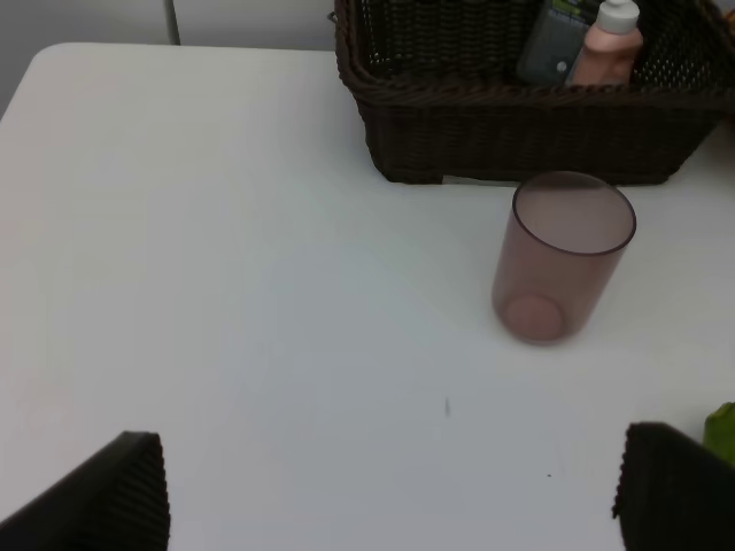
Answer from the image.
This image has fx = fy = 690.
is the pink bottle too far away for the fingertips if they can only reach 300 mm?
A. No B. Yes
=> B. Yes
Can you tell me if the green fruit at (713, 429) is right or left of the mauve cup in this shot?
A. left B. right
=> B. right
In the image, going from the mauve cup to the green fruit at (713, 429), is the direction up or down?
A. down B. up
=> A. down
